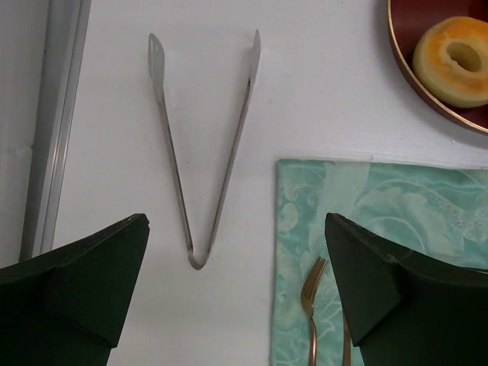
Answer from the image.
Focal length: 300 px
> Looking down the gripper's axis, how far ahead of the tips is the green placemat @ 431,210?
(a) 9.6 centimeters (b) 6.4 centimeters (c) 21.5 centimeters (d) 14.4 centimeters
(a) 9.6 centimeters
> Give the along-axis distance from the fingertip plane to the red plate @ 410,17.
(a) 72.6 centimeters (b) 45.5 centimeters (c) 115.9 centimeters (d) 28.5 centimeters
(d) 28.5 centimeters
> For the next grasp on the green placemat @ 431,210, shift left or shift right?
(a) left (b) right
(b) right
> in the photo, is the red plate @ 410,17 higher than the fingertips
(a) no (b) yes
(b) yes
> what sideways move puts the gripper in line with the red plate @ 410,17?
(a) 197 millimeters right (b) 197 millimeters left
(a) 197 millimeters right
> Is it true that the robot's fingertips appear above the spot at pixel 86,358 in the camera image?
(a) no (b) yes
(b) yes
